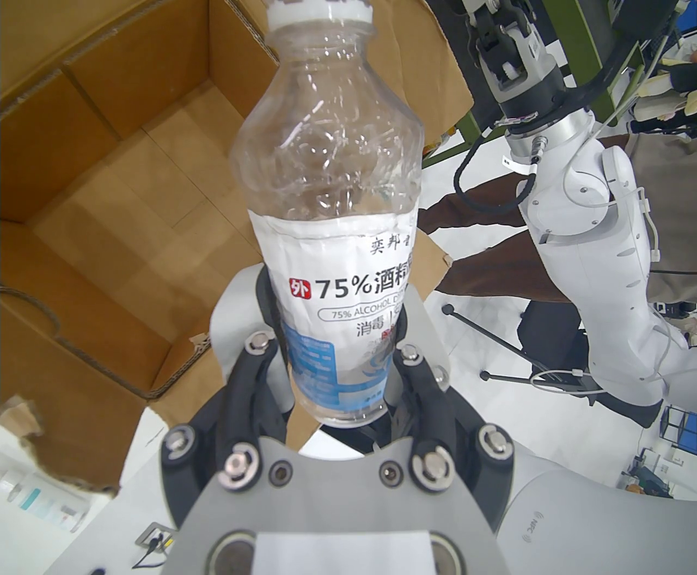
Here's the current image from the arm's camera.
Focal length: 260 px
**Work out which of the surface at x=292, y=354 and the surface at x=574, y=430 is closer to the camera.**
surface at x=292, y=354

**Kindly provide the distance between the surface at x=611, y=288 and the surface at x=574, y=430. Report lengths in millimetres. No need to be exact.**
2571

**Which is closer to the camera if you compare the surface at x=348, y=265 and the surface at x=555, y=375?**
surface at x=348, y=265

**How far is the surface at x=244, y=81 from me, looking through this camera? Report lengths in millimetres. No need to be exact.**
287

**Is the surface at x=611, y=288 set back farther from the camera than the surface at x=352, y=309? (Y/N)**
Y

